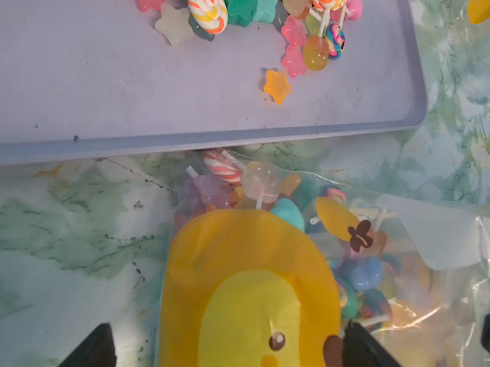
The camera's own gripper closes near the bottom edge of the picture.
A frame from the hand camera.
Q: gripper pushed 0.02 meters where it points... still short of the ziploc bag at (x=243, y=272)?
Options: No | Yes
A: Yes
Q: Is my end effector aligned on the ziploc bag at (x=243, y=272) inside 0.03 meters?
Options: No | Yes
A: Yes
